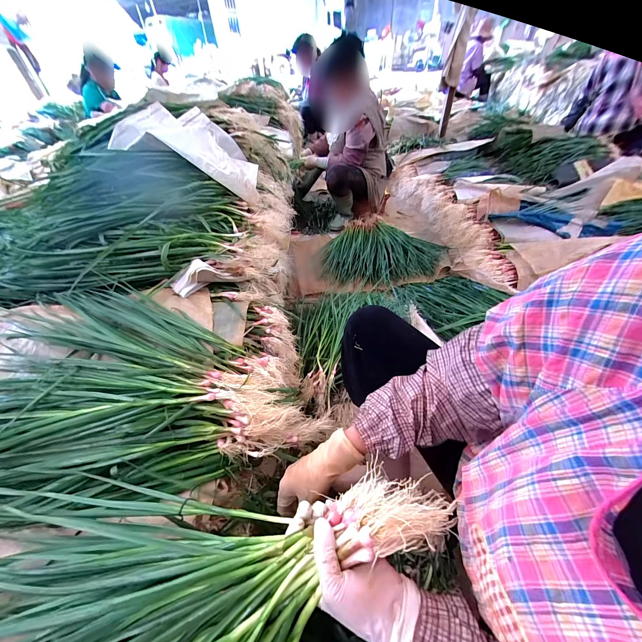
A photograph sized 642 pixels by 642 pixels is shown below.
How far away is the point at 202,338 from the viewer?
0.59 m

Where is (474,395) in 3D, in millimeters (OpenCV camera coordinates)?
(190, 92, 334)

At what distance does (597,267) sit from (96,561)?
1.901 ft

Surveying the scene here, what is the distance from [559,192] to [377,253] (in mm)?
1186

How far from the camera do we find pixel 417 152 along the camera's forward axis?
6.840 ft

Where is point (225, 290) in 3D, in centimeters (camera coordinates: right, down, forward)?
(-25.3, -8.0, 71.6)

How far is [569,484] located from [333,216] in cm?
178.5

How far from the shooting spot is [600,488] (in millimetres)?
192

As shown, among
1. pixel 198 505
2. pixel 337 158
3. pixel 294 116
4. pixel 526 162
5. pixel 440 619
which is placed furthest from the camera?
pixel 294 116

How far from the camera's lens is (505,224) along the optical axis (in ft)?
4.08

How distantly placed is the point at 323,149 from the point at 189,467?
1.89 meters

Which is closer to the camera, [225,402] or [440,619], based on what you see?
[440,619]

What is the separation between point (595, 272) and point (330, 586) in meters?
0.36

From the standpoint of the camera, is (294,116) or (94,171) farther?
(294,116)

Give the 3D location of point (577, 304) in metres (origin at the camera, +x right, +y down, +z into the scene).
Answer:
(0.200, -0.013, 0.211)

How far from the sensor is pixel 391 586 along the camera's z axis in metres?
0.27

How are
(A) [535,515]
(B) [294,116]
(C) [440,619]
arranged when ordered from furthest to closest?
1. (B) [294,116]
2. (C) [440,619]
3. (A) [535,515]

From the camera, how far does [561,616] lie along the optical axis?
185mm

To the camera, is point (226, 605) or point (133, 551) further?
point (133, 551)

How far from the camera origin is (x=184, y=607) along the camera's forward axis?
27.3 cm

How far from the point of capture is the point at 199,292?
70.4cm

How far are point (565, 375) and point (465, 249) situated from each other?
50.75 inches

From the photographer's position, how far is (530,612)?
0.20 meters
